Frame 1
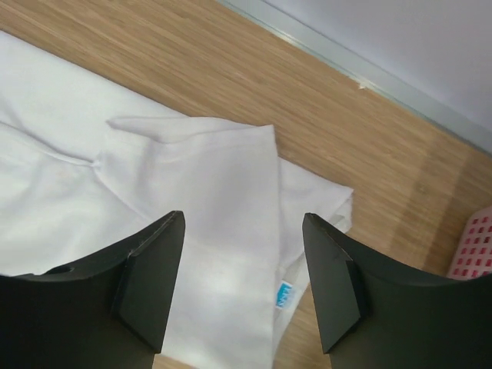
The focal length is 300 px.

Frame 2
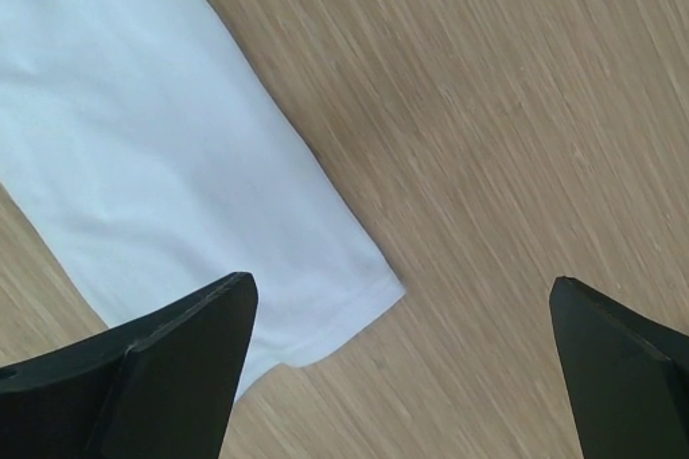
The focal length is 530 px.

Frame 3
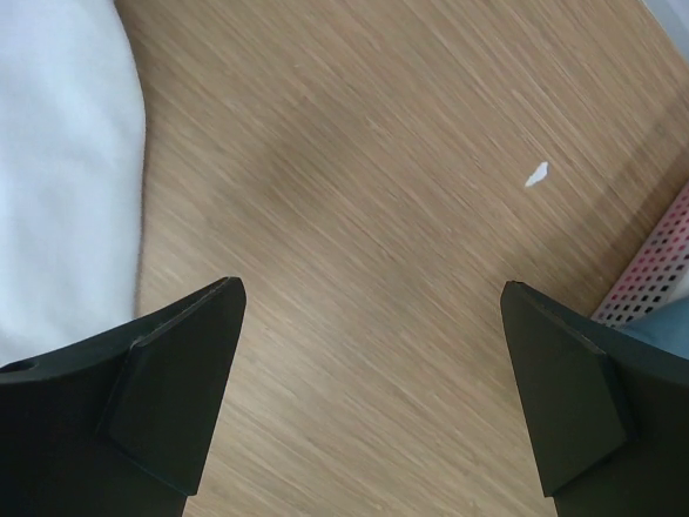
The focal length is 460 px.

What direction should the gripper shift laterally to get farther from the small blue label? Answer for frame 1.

Left

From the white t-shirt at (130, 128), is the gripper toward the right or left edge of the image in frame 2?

Right

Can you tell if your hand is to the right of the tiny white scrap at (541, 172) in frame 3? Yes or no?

No

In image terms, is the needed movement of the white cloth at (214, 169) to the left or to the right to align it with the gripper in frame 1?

Right

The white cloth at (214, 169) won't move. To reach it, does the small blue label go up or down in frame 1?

Up

